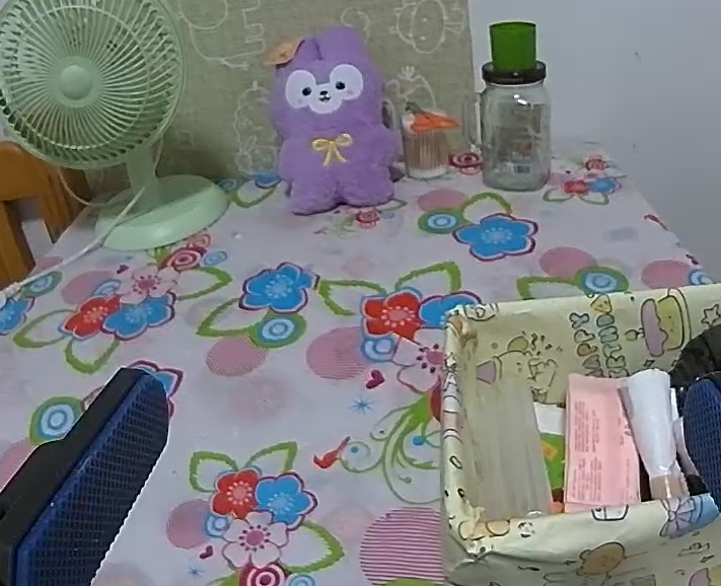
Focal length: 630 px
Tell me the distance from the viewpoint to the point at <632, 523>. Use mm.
223 mm.
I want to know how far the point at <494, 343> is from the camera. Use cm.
36.2 cm.
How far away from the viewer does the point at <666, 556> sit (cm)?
23.3 cm.
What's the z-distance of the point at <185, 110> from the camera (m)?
0.796 m.
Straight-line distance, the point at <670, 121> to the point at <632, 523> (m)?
0.739 m.
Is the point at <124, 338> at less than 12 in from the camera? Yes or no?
No.
